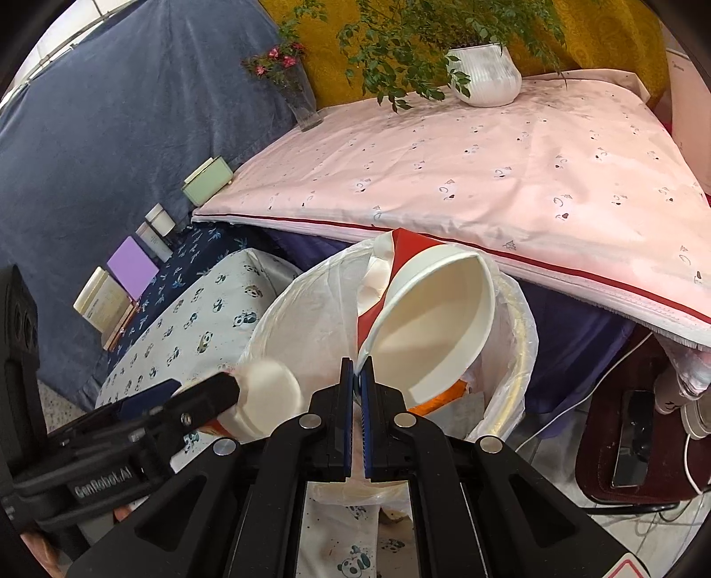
[INFO] point x=173, y=159 camera distance: 80 cm.
[INFO] larger camera distance point x=410, y=92 or point x=542, y=408: Point x=410, y=92.
[INFO] depth reading for point x=299, y=453: 6 cm.
[INFO] camera-to-point x=354, y=95 distance: 88 cm.
